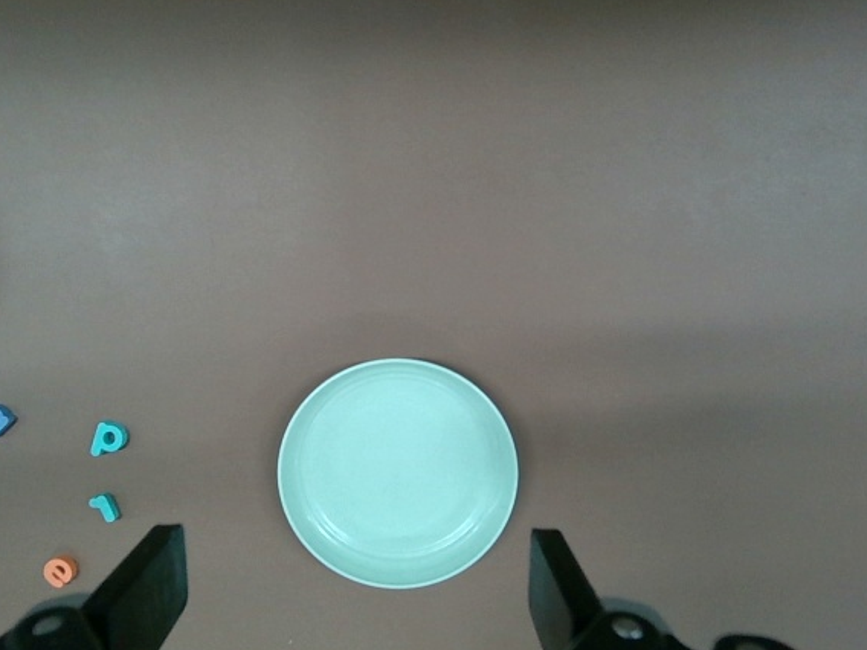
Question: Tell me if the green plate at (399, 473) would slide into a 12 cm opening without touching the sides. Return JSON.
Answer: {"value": false}

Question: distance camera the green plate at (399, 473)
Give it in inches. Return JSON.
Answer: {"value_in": 20.0}

